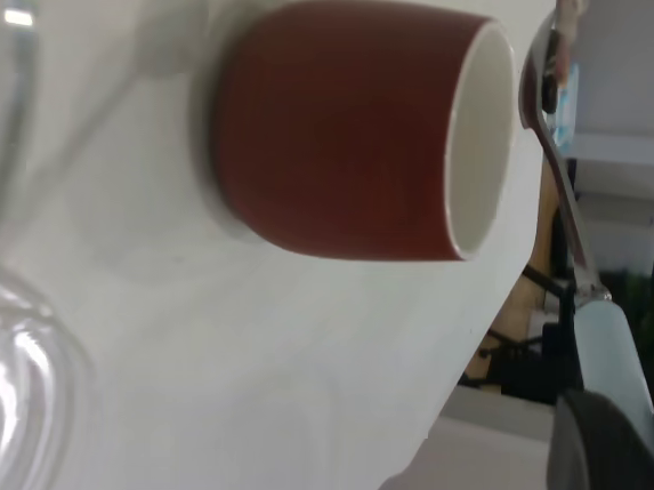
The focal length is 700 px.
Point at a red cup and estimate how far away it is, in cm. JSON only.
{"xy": [344, 138], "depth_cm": 21.6}
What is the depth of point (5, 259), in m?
0.183
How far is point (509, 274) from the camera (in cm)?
74.8
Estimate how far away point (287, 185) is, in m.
0.231
